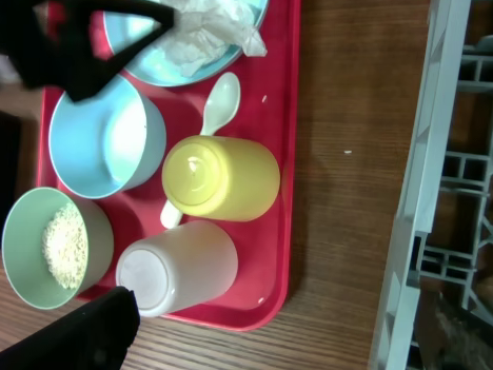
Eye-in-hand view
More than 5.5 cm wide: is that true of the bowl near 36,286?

yes

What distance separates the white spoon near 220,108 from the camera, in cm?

About 31.2 cm.

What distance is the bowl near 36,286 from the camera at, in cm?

The camera is 35.6 cm from the bowl near 36,286.

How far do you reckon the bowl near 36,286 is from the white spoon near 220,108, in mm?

roughly 271 mm

